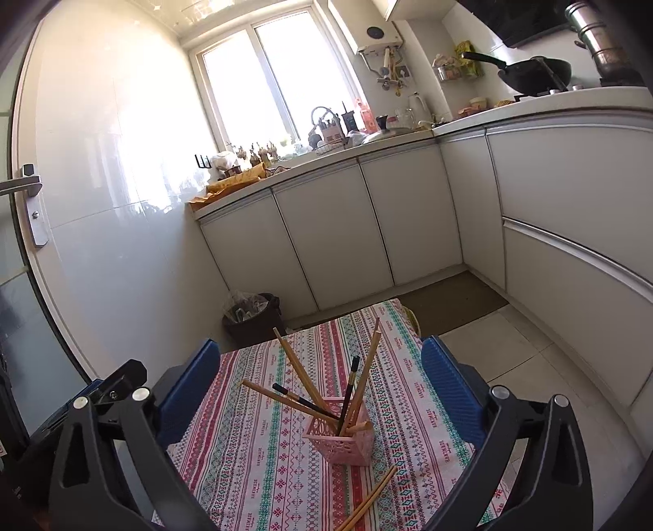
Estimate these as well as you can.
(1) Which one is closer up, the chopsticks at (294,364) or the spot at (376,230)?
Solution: the chopsticks at (294,364)
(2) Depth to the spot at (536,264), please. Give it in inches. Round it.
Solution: 24 in
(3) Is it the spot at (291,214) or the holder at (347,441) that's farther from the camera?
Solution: the spot at (291,214)
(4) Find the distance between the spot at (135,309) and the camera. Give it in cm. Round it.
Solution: 59 cm
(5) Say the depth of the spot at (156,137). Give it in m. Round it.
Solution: 0.85 m
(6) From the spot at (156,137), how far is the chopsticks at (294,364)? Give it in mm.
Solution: 1156 mm
